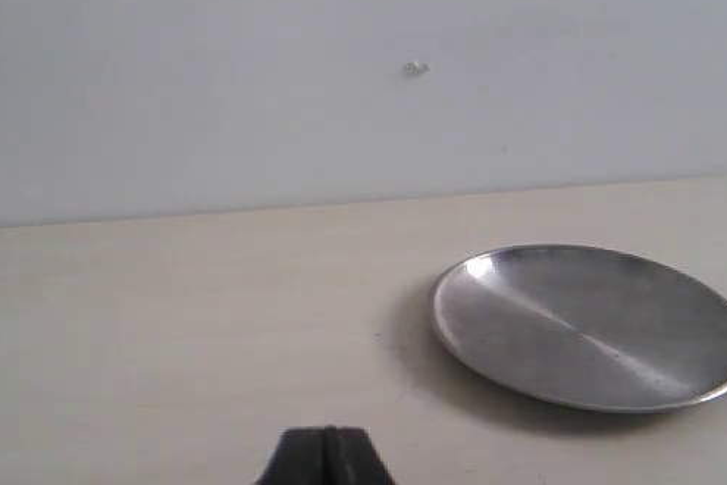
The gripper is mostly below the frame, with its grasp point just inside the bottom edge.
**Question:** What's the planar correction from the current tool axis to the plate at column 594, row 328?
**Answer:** Shift 18.5 cm right and 13.0 cm down.

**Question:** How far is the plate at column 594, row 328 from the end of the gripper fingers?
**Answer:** The gap is 42.3 cm.

